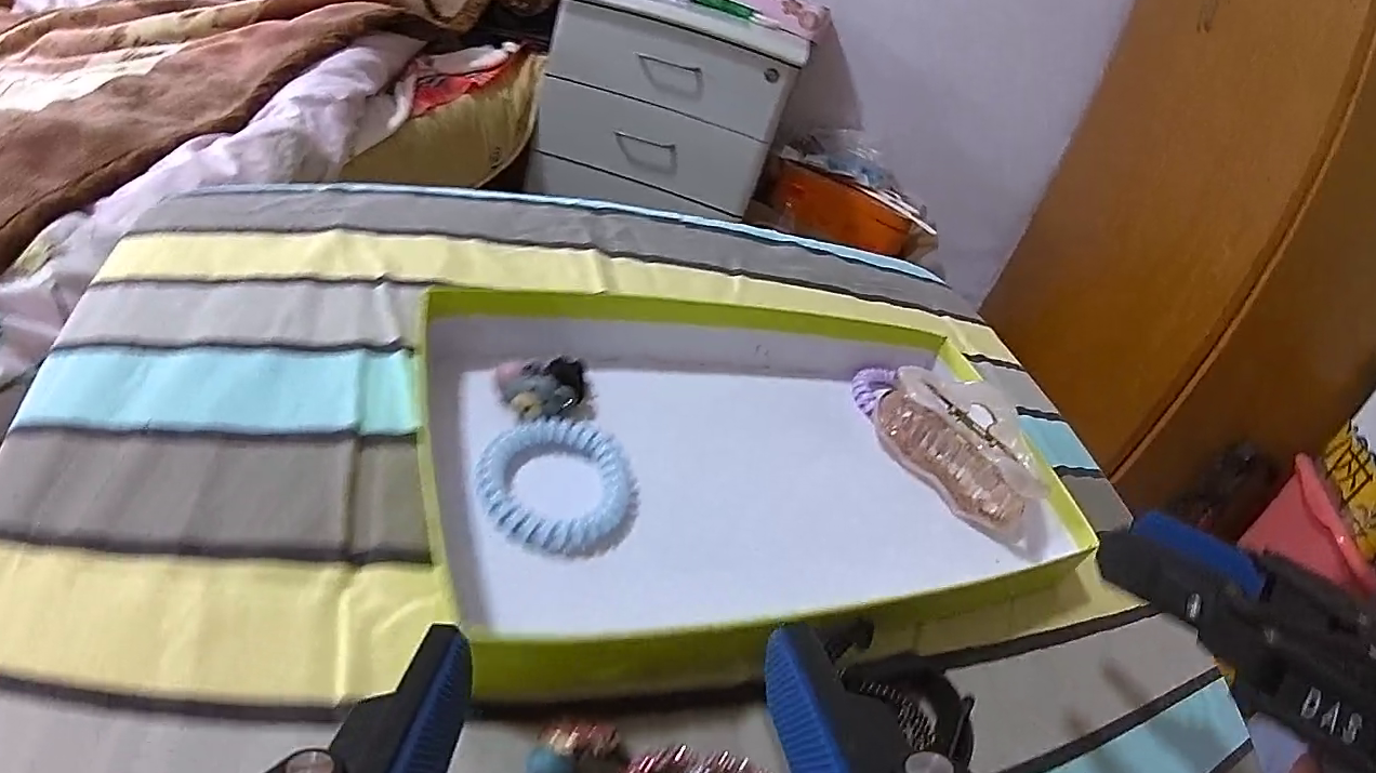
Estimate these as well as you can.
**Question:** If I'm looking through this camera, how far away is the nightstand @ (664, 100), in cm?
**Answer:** Approximately 92.4 cm.

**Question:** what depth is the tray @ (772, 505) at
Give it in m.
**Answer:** Approximately 0.249 m.

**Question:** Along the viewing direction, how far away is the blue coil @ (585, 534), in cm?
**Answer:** Approximately 21.1 cm.

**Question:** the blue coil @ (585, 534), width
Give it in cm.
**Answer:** Approximately 5.3 cm.

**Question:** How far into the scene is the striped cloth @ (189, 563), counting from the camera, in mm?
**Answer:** Approximately 172 mm.

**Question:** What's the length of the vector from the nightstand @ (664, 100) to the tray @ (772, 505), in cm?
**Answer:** Approximately 89.4 cm.

